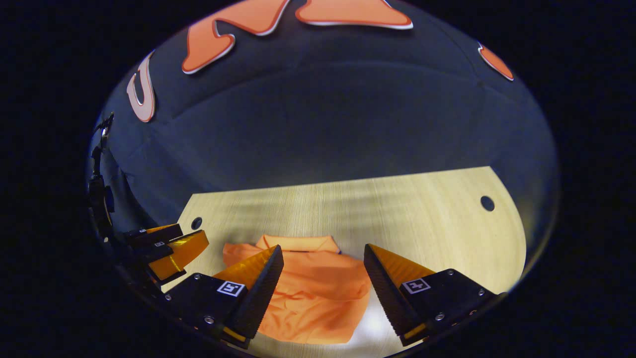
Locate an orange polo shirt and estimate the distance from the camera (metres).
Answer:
(313, 293), 0.210 metres

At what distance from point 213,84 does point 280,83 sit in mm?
127

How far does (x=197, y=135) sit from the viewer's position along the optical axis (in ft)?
0.91

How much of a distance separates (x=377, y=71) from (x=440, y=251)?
358mm

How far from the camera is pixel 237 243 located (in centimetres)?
31.9

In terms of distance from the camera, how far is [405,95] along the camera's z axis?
184 millimetres

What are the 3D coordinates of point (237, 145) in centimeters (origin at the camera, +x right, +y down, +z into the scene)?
(-17.9, -9.4, 31.1)

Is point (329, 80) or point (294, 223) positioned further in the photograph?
point (294, 223)

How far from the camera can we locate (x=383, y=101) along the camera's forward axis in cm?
20.4

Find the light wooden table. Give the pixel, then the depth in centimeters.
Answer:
(422, 219), 27.2 centimeters

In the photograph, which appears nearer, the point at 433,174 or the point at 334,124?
the point at 334,124

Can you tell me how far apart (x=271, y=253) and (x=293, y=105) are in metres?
0.24

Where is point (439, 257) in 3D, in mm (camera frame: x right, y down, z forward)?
(222, 155, 199)

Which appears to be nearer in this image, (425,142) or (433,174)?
(425,142)

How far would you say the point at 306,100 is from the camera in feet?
0.71

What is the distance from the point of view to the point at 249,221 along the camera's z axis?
368mm

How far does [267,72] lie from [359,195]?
0.33 m

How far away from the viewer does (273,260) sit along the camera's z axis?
0.12 metres

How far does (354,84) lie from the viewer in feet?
0.61
